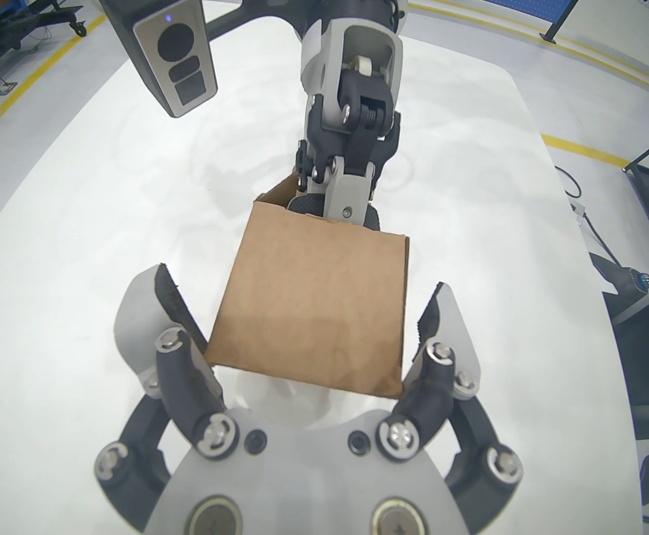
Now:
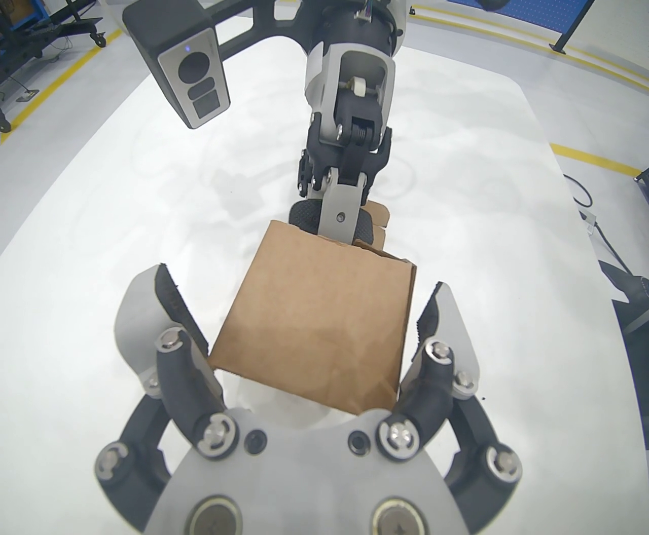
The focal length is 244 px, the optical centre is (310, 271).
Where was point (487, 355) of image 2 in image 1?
[485, 351]
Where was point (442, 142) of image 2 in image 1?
[437, 133]
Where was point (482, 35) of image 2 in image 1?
[473, 23]
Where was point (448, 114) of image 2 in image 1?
[443, 105]
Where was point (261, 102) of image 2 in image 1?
[251, 91]
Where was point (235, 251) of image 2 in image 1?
[228, 250]
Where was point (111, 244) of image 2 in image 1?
[97, 246]
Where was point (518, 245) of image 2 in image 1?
[514, 239]
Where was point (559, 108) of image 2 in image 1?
[549, 97]
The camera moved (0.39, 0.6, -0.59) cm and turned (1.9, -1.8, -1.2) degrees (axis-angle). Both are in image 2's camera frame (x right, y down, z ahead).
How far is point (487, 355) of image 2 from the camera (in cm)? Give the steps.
Same point in image 1: (485, 351)
Lens distortion: too large to triangulate
Depth by eye: about 19.3 cm
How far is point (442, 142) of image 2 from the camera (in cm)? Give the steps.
Same point in image 1: (437, 133)
Lens distortion: small
Without the rotation = (437, 133) rotated by (-1.9, 1.8, 1.2) degrees = (447, 144)
Disparity in x = 447 - 442 = 5 px, too small to triangulate
Depth by eye: about 31.1 cm
